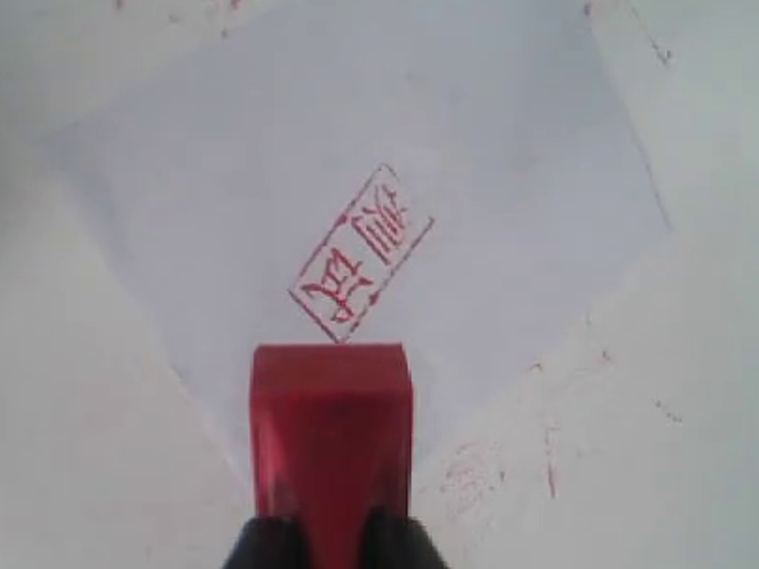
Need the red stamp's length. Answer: About 3.7 cm.
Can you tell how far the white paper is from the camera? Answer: About 21.7 cm.
